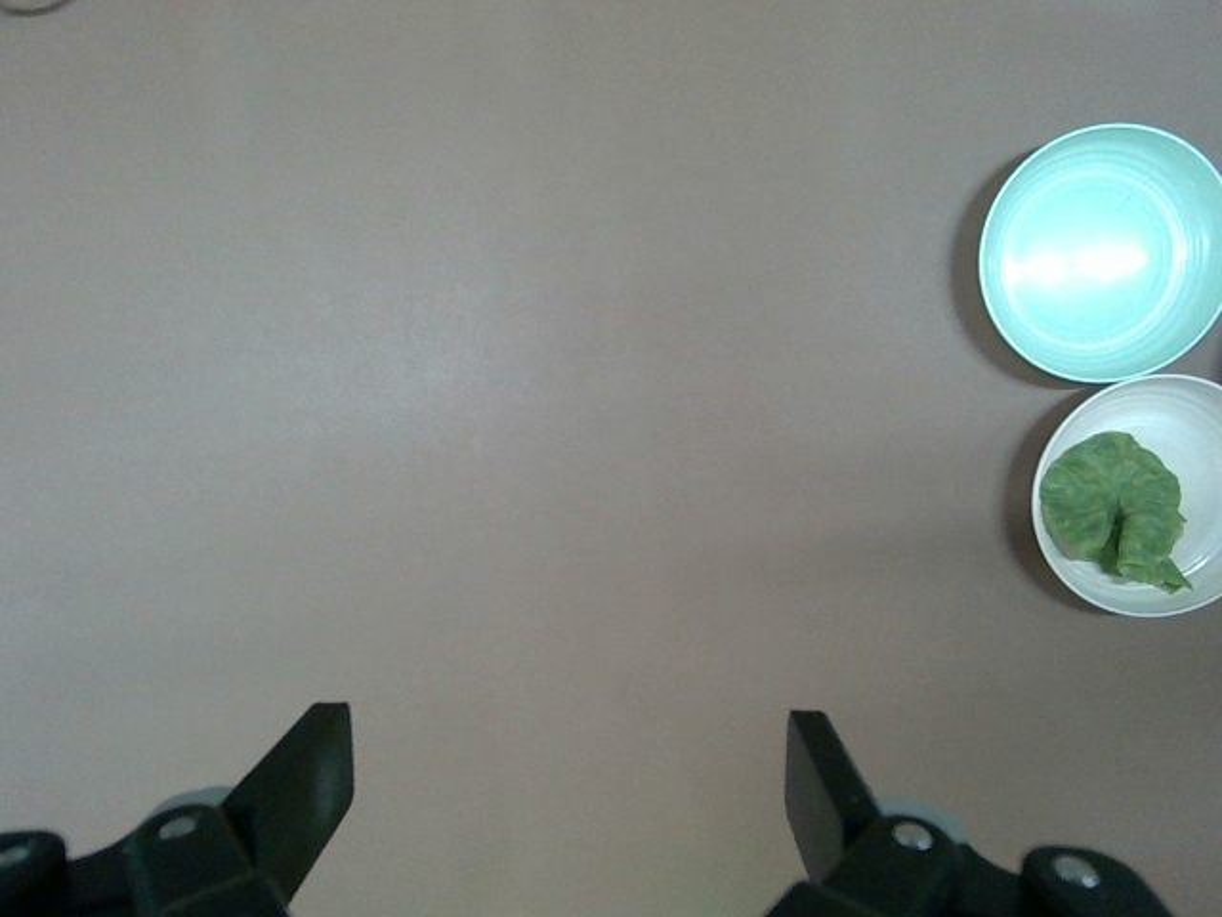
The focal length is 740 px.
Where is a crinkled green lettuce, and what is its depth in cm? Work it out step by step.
Position in the image: (1110, 495)
Edges: (1105, 432), (1118, 575)
Size in pixels = sqrt((1118 - 1105)**2 + (575 - 432)**2) = 144 px
True size ~ 11.7 cm
Distance = focal length * true size / size in pixels = 740 * 11.7 / 144 = 60.1 cm
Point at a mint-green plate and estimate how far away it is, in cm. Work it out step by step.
Position in the image: (1100, 243)
Edges: (1100, 125), (1100, 381)
Size in pixels = 381 - 125 = 256 px
True size ~ 19.9 cm
Distance = focal length * true size / size in pixels = 740 * 19.9 / 256 = 57.5 cm
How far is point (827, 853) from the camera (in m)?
0.120
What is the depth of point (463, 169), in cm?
61.4
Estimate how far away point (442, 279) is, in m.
0.624
